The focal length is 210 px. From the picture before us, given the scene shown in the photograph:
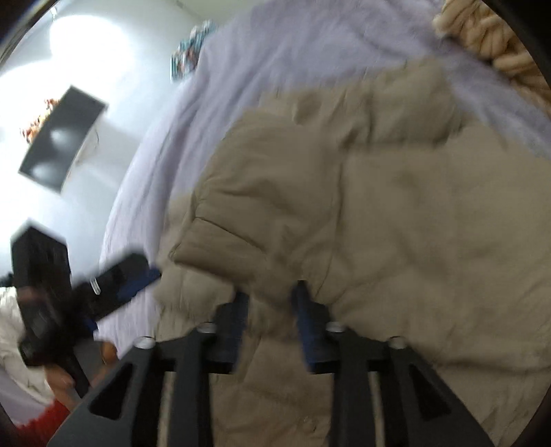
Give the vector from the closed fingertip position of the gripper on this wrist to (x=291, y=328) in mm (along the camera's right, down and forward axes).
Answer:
(17, 46, 41)

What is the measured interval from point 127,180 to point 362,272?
0.880 metres

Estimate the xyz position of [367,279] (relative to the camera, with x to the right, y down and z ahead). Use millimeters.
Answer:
(77, 36, 152)

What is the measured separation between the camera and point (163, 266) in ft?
0.951

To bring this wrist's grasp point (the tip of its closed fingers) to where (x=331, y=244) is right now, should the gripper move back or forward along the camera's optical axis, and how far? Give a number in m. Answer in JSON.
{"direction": "forward", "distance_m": 0.036}

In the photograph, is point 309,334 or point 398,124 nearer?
point 309,334

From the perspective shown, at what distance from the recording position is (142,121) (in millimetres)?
1315

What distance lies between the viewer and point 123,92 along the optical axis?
1086 millimetres

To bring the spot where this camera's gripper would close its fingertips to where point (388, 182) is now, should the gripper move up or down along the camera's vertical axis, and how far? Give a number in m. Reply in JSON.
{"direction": "up", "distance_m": 0.080}

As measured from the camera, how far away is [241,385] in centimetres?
16.5

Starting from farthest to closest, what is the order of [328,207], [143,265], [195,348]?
[328,207] > [143,265] > [195,348]

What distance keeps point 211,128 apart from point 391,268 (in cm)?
43.8

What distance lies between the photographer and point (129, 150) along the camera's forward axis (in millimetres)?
1273

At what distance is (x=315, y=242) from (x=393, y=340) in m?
0.100

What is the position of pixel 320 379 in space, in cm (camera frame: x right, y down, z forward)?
(4.0, 11.9, 13.9)

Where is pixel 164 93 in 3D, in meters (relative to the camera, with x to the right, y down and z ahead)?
(-0.957, -1.258, 1.406)

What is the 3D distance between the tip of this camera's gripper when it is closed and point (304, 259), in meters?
0.041

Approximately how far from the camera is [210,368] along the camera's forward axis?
6.8 centimetres

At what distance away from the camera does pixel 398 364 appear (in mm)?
55

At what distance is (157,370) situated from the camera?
6.0cm

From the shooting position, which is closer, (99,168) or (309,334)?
(309,334)

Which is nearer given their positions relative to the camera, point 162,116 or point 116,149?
point 162,116

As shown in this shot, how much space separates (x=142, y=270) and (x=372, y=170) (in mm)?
200

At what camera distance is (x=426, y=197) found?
13.7 cm

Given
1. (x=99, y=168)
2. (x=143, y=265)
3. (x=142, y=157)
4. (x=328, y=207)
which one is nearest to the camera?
(x=143, y=265)

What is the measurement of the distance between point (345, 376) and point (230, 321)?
2.21 inches

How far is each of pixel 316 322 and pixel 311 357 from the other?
2.1cm
